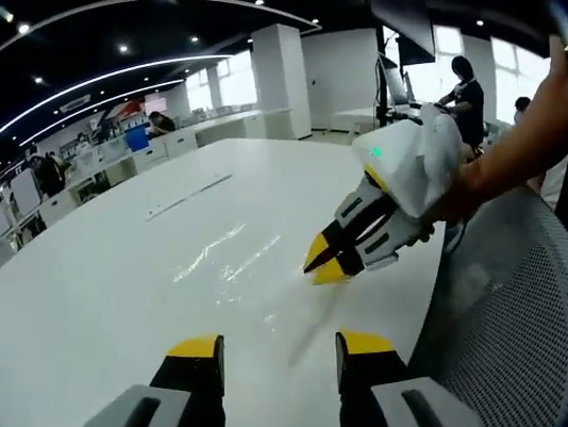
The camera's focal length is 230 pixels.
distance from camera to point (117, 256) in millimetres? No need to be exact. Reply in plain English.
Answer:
The z-distance from the camera to point (117, 256) is 368 mm.
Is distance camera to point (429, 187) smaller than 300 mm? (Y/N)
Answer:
Y
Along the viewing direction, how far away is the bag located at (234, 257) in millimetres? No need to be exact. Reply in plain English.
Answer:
The depth of the bag located at (234, 257) is 338 mm.
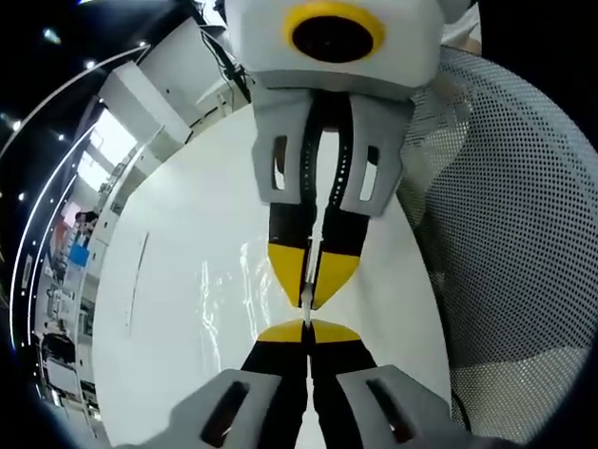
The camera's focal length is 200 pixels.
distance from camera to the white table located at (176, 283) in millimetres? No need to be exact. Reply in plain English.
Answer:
The z-distance from the camera to the white table located at (176, 283) is 303 mm.
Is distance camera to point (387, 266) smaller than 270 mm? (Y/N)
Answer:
Y
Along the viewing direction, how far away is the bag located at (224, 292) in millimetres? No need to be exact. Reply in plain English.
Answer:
The depth of the bag located at (224, 292) is 249 mm.
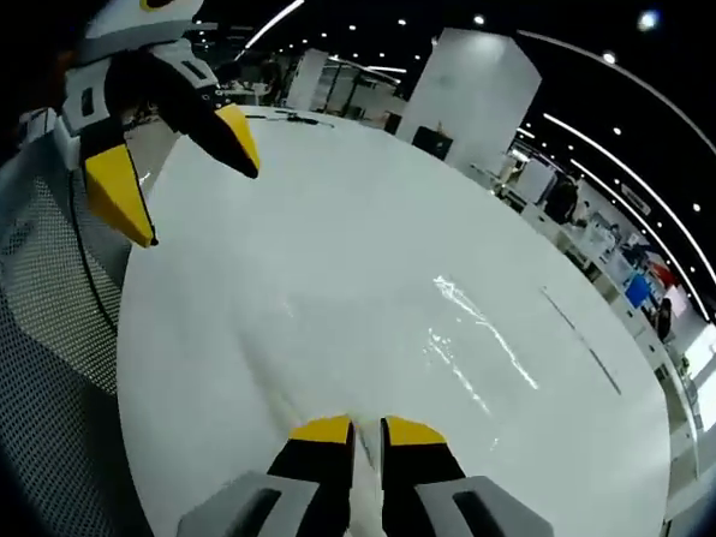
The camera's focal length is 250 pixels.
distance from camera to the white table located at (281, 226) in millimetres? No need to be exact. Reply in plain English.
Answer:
The z-distance from the camera to the white table located at (281, 226) is 276 mm.
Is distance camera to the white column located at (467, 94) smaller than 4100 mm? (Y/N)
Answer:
Y
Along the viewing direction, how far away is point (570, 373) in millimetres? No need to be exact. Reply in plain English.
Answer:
The depth of point (570, 373) is 233 mm.
